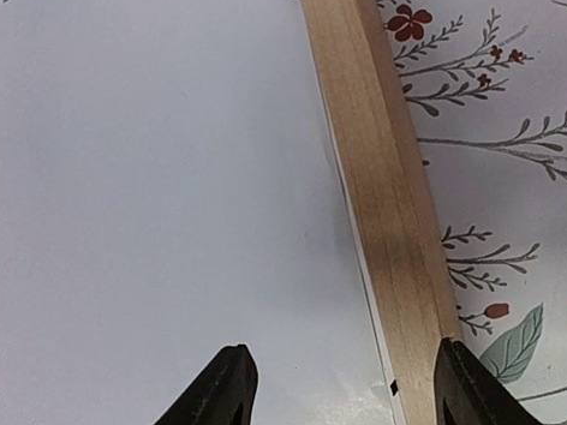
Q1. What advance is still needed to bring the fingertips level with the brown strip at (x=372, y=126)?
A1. In the pointing direction, the distance still to close between the jaws and the brown strip at (x=372, y=126) is 1.9 inches.

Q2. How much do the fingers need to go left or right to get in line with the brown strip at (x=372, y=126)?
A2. Laterally, the brown strip at (x=372, y=126) lies away from the gripper tips by 0.4 inches to the right.

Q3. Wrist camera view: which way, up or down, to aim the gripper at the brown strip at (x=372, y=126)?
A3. For the jaws to point directly at the brown strip at (x=372, y=126), the camera frame direction is up.

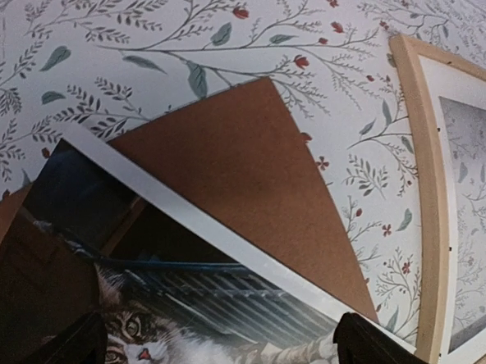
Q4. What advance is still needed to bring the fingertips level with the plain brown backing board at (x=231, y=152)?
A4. In the pointing direction, the distance still to close between the jaws and the plain brown backing board at (x=231, y=152) is 5.6 inches.

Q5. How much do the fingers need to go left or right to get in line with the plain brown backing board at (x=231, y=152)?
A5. Laterally, the plain brown backing board at (x=231, y=152) lies away from the gripper tips by 0.3 inches to the right.

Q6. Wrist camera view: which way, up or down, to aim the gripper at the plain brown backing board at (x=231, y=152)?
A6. For the jaws to point directly at the plain brown backing board at (x=231, y=152), the camera frame direction is up.

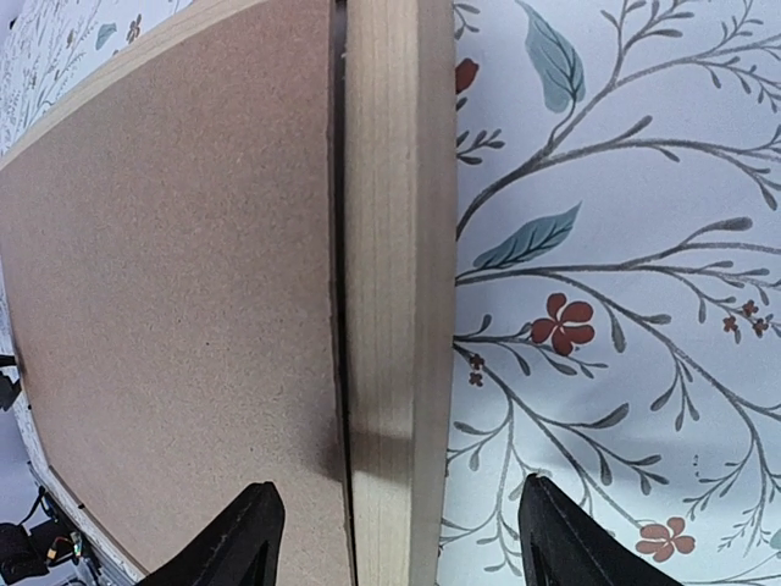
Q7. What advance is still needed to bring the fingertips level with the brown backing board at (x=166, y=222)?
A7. In the pointing direction, the distance still to close between the jaws and the brown backing board at (x=166, y=222) is 2.8 inches.

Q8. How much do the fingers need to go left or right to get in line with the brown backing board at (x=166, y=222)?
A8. Laterally, the brown backing board at (x=166, y=222) lies away from the gripper tips by 3.3 inches to the left.

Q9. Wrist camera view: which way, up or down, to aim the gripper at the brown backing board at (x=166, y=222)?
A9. For the jaws to point directly at the brown backing board at (x=166, y=222), the camera frame direction is up.

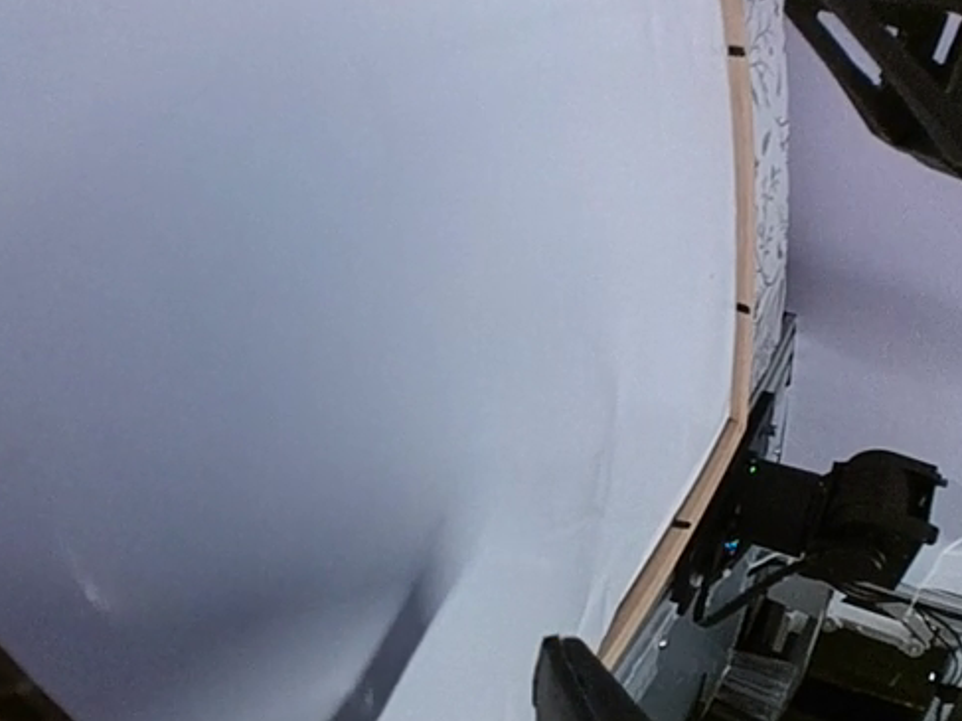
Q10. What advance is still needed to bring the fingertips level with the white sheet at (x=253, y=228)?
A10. In the pointing direction, the distance still to close between the jaws and the white sheet at (x=253, y=228) is 1.5 inches.

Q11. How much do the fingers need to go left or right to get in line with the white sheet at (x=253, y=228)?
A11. Laterally, the white sheet at (x=253, y=228) lies away from the gripper tips by 0.9 inches to the left.

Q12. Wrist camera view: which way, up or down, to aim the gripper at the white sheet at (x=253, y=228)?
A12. For the jaws to point directly at the white sheet at (x=253, y=228), the camera frame direction is up.

